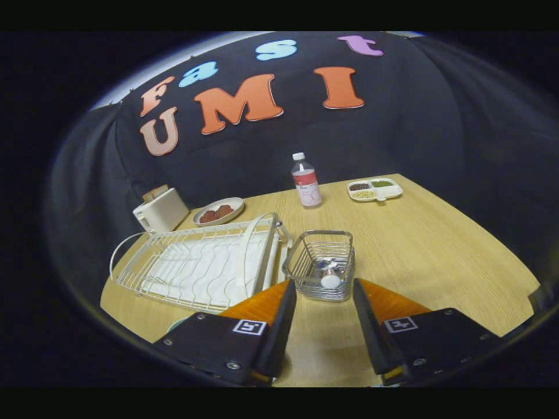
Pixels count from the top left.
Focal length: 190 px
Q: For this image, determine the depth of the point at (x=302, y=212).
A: 52.6cm
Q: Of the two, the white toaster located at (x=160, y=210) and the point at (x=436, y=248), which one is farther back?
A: The white toaster located at (x=160, y=210)
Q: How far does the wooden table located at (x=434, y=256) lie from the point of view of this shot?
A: 23.3cm
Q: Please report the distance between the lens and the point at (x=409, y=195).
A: 44.8cm
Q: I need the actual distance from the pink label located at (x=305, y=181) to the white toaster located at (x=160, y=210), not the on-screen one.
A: 52.3cm
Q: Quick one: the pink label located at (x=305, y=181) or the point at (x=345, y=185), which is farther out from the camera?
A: The point at (x=345, y=185)
